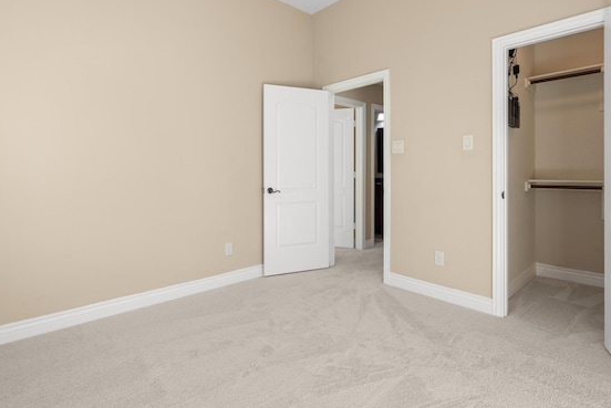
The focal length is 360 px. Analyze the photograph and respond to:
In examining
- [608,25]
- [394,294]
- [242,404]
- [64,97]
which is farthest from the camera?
[394,294]

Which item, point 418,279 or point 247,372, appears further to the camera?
point 418,279

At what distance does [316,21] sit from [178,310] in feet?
11.6

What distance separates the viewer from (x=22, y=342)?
2.51 meters

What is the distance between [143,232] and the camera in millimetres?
3133

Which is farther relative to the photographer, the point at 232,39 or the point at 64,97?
the point at 232,39

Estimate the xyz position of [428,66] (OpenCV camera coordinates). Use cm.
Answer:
(110, -122, 319)

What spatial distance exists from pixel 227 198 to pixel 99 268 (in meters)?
1.29

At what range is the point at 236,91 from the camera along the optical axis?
371cm

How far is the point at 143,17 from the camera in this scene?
3.03 meters

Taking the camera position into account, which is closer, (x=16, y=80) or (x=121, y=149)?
(x=16, y=80)

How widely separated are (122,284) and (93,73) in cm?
169

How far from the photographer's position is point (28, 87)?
251cm

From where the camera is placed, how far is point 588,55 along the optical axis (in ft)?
11.6

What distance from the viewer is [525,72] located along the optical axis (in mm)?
3660

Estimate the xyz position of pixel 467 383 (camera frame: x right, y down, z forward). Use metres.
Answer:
(0.84, 0.93, 1.89)

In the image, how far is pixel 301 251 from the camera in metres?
4.16

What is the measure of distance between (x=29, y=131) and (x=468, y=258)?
3.44m

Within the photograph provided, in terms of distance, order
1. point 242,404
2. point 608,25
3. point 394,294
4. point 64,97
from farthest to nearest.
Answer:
point 394,294 > point 64,97 > point 608,25 > point 242,404

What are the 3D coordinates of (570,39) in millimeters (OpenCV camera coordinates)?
(2709, -1685, 3631)

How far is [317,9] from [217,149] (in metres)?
2.14

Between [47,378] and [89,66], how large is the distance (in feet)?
7.01

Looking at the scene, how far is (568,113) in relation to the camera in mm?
3668
